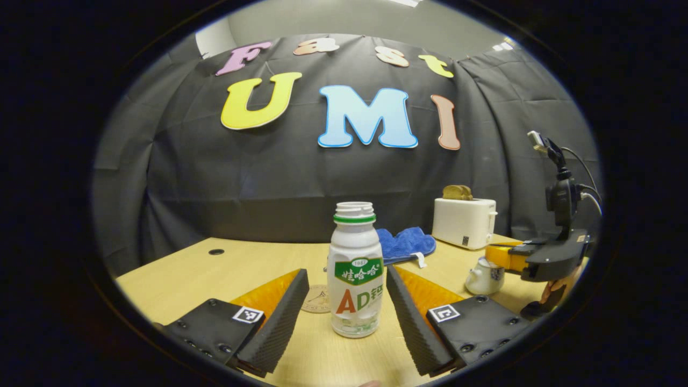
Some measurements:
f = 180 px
Question: Distance of the spot at pixel x=357, y=167 from the lens?
A. 594 millimetres B. 881 millimetres
Answer: A. 594 millimetres

Question: i need the depth for the spot at pixel x=317, y=267
A. 88 millimetres B. 857 millimetres C. 188 millimetres D. 401 millimetres
Answer: D. 401 millimetres

Question: I'd like the distance from the camera to the spot at pixel x=451, y=149.
A. 622 millimetres B. 951 millimetres
Answer: A. 622 millimetres

